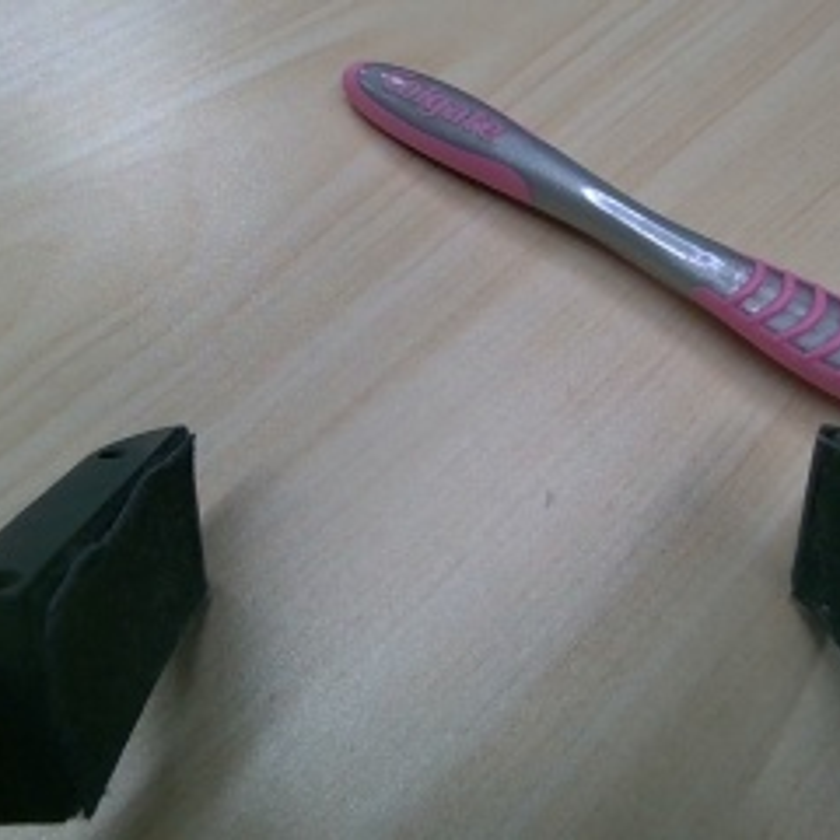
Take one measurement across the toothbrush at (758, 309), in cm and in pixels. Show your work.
Actual size ≈ 1.1 cm
Endpoints: (742, 337), (781, 270)
Size in the image = √((781 - 742)² + (337 - 270)²) = 78 px
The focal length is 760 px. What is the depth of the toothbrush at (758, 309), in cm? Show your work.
Depth = focal length × actual size / size in the image = 760 × 1.1 / 78 = 10.7 cm
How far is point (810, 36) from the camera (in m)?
0.158
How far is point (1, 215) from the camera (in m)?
0.137
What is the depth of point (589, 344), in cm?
12.0
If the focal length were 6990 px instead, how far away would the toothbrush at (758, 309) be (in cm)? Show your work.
Depth = focal length × actual size / size in the image = 6990 × 1.1 / 78 = 98.6 cm
